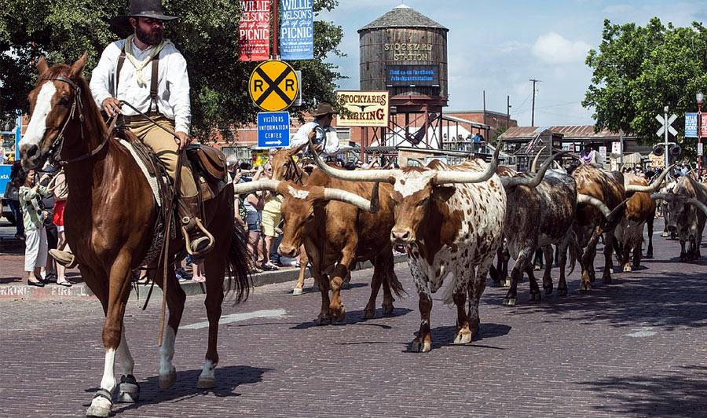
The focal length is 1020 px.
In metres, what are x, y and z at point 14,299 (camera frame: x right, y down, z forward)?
(-4.85, 1.30, 14.63)

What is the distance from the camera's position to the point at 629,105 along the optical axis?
208 ft

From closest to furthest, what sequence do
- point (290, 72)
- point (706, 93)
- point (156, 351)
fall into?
point (156, 351) → point (290, 72) → point (706, 93)

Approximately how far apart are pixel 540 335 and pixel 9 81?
18.4 metres

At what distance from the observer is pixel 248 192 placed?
10.4 m

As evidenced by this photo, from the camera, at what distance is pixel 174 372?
793 cm

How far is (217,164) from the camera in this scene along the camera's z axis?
8344 mm

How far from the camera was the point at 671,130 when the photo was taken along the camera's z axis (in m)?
45.5

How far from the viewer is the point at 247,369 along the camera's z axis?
29.1 ft

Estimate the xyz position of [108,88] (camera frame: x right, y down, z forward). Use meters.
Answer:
(-1.92, -0.94, 7.98)

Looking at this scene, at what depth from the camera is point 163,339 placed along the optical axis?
8078mm

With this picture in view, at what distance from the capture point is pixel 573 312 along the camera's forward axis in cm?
1270

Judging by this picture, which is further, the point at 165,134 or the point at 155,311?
the point at 155,311

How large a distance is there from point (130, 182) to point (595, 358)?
4.50 m

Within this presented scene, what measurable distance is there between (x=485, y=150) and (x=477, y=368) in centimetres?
5694

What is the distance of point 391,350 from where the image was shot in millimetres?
9820

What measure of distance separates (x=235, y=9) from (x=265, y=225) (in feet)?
32.9

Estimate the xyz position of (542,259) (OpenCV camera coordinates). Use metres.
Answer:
(3.73, 1.00, 20.19)

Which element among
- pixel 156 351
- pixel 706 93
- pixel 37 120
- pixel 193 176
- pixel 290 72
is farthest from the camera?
pixel 706 93

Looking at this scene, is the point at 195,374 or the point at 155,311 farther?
the point at 155,311

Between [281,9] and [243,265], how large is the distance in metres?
11.5

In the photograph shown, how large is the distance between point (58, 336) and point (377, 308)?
4.23 m

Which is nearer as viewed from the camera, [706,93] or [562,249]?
[562,249]
